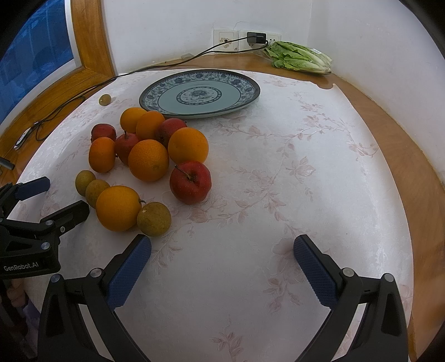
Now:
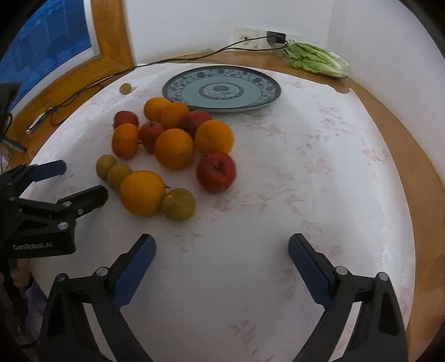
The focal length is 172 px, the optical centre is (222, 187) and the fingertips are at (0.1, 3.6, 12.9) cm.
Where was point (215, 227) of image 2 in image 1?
[193, 240]
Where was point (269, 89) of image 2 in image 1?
[248, 90]
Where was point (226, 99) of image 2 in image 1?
[203, 104]
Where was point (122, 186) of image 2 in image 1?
[97, 203]
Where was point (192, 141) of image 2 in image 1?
[165, 152]
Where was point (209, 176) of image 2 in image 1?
[182, 187]
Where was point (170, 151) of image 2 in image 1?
[143, 164]
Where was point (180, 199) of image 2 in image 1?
[154, 214]
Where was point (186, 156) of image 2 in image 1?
[160, 167]
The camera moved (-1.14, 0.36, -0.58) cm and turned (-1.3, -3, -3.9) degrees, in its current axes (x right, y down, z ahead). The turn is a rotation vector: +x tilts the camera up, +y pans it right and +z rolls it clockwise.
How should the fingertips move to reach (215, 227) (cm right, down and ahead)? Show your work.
In image 1: (193, 240)
Lens distortion: small
Without the rotation = (193, 240) rotated by (1.3, 3, 3.9) degrees = (199, 234)
Parallax in x = 199 - 215 = -16 px
Pixels from centre = 199 - 222 = -23 px
Depth = (focal length * move right - pixels from centre * move ahead) / parallax = (172 * (-1.14) - (-23) * (-0.58)) / (-16) = (-196.08 - 13.34) / (-16) = -209.42 / (-16) = 13.1 cm
Right of the camera = (x - centre x) * depth / focal length = (215 - 222) * 13.1 / 172 = -0.5 cm
Down from the camera = (y - centre y) * depth / focal length = (227 - 187) * 13.1 / 172 = 3.0 cm
From the fingertips = (right, down, depth) - fingertips = (-0.5, 3.0, 13.1) - (0.1, 3.6, 12.9) = (-0.6, -0.6, 0.2) cm
Would the fingertips close on that exact spot? yes
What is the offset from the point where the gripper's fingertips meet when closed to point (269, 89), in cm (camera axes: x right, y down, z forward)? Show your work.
In image 1: (248, 90)
Lens distortion: too large to triangulate
Depth by eye: about 22.6 cm
Right of the camera: about 7.2 cm
Down from the camera: about -15.0 cm
From the fingertips = (right, down, depth) - fingertips = (7.2, -15.0, 22.6) - (0.1, 3.6, 12.9) = (7.1, -18.6, 9.7) cm
Would the fingertips close on that exact spot? no
